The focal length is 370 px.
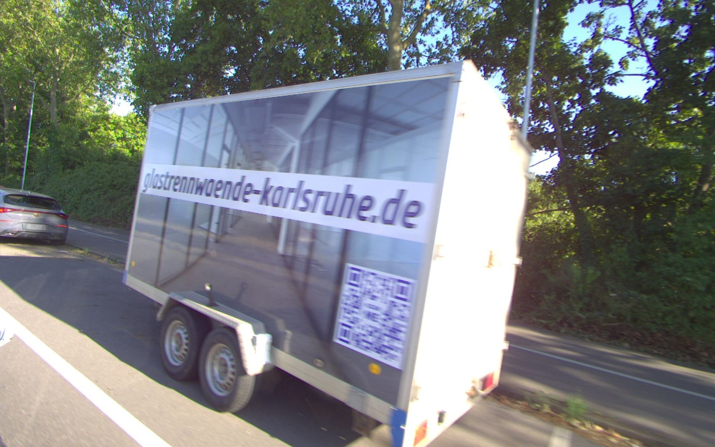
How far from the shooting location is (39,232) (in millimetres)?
9182

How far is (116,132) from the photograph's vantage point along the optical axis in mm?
28210

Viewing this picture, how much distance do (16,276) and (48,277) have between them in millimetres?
440

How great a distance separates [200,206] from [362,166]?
1.96 m

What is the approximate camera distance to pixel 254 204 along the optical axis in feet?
10.3

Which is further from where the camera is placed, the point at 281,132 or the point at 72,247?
the point at 72,247

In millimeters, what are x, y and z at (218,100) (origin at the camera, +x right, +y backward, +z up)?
(-1379, -3616, 1257)

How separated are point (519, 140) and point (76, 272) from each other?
27.7 ft

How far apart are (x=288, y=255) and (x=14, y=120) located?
3977 cm

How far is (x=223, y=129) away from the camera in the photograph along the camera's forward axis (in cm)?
353

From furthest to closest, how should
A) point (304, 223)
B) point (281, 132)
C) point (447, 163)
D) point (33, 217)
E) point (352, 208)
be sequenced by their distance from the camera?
1. point (33, 217)
2. point (281, 132)
3. point (304, 223)
4. point (352, 208)
5. point (447, 163)

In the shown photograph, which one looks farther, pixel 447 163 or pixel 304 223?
pixel 304 223

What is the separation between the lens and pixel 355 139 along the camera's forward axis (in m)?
2.57

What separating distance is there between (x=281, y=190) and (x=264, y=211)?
251mm

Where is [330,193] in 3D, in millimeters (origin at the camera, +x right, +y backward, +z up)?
(-206, -2623, 279)

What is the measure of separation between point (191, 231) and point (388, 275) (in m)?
2.31

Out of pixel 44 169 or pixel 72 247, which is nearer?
pixel 72 247

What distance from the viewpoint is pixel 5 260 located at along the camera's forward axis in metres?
7.61

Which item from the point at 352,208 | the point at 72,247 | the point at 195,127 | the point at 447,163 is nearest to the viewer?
the point at 447,163

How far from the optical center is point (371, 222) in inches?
94.8

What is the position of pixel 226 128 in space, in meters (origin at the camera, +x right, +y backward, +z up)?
(-1.27, -3.50, 0.96)

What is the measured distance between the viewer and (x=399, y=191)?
7.73 ft

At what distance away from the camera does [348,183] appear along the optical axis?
8.52 ft
